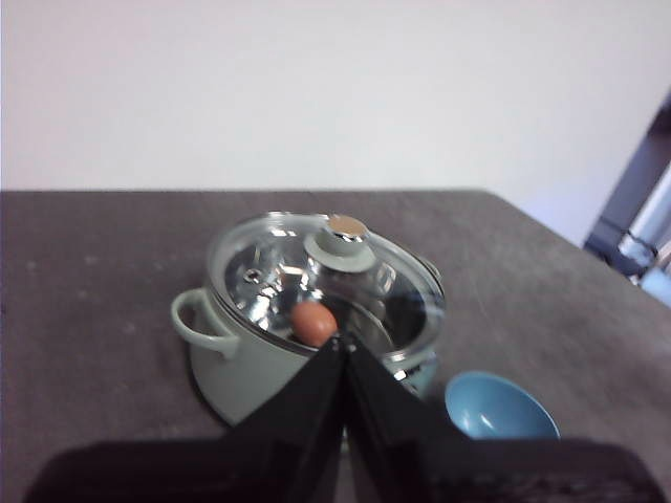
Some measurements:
Input: The steamer at (274, 347): still ahead of the fingertips after they advance 4 inches in the direction they face? Yes or no?
Output: Yes.
Input: Looking at this frame, should the TCP go left to align with the brown egg at (312, 322)? Yes or no?
Output: Yes.
Input: how far do the fingers have to go forward to get to the brown egg at (312, 322)
Output: 13.7 inches.
Input: Sideways distance, fingertips to the steamer at (274, 347)?
Output: Left: 2.1 inches.
